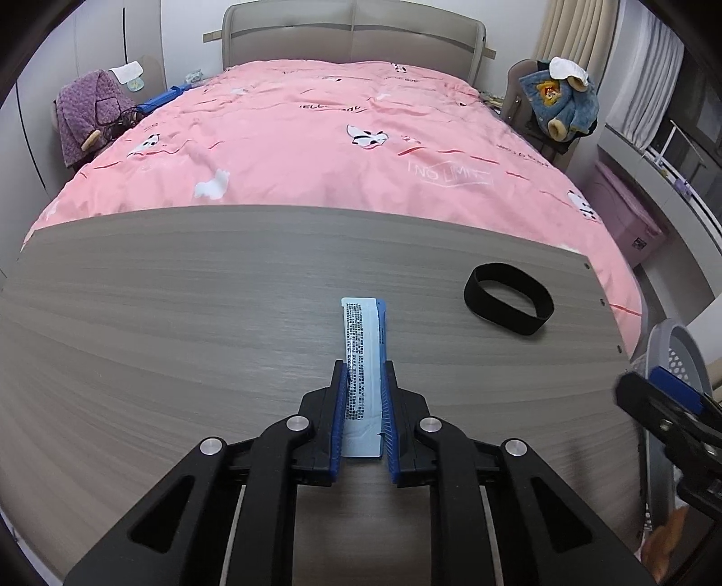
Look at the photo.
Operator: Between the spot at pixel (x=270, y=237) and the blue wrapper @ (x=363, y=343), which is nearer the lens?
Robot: The blue wrapper @ (x=363, y=343) is closer to the camera.
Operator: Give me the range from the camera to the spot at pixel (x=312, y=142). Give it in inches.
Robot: Depth: 16.1 in.
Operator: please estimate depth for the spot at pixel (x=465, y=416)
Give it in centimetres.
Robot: The spot at pixel (x=465, y=416) sits about 13.4 cm away.
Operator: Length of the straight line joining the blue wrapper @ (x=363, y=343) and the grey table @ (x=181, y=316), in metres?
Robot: I get 0.115 m.
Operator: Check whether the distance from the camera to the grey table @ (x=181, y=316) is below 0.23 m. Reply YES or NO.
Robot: YES.
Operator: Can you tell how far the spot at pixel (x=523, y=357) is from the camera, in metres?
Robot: Depth: 0.156 m.
